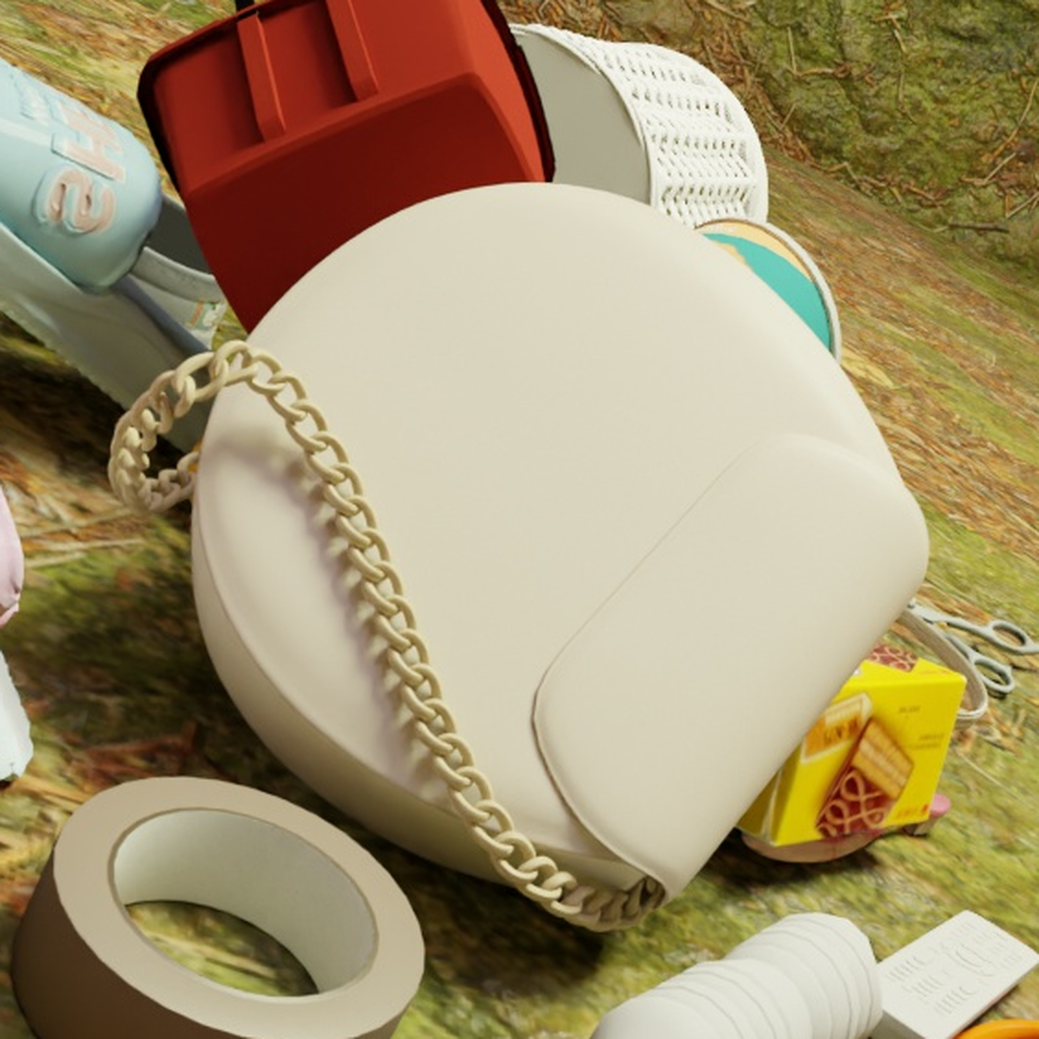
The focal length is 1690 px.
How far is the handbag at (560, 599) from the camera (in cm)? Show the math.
Edge pixels: (173, 372), (742, 817)
Real span ≈ 22.6 cm
Span in the image = √((742 - 173)² + (817 - 372)²) = 722 px
Depth = focal length · real span / span in the image = 1690 · 22.6 / 722 = 52.9 cm
